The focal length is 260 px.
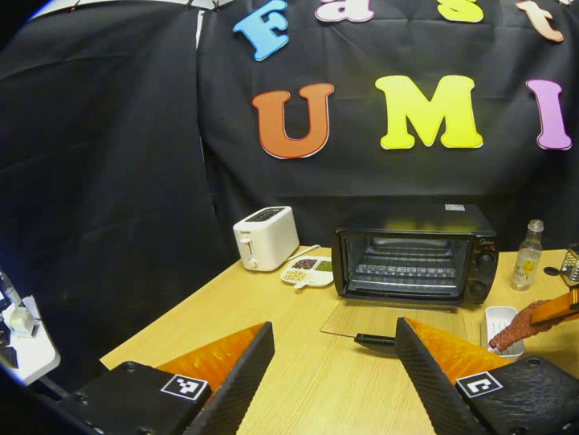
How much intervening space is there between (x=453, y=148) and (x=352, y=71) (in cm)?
44.7

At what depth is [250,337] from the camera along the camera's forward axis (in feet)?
0.413

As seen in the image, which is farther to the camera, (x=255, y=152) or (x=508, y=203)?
(x=255, y=152)

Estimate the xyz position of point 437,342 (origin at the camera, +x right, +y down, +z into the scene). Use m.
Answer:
(0.070, 0.072, 0.097)

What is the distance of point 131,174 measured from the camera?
2.587 feet

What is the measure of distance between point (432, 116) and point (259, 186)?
66.6cm

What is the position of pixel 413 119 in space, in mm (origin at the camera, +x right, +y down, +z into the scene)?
(374, -355, 682)

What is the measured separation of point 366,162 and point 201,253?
74.9 centimetres

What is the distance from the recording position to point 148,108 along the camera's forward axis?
77.4 cm

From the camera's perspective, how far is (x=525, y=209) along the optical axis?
1.891 ft

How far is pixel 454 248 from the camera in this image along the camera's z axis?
507mm

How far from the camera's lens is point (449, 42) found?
541mm

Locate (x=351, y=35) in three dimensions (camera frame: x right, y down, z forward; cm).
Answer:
(17.7, -73.2, 67.4)

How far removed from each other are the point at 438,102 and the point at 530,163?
38.8 centimetres

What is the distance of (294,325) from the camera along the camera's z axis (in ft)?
1.611

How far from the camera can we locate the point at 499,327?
311 mm

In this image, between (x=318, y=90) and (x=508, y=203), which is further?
(x=318, y=90)

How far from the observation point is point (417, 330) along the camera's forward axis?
0.114 meters

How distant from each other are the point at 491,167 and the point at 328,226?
60.1cm

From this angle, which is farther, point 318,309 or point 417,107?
point 417,107

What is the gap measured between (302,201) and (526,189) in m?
0.788
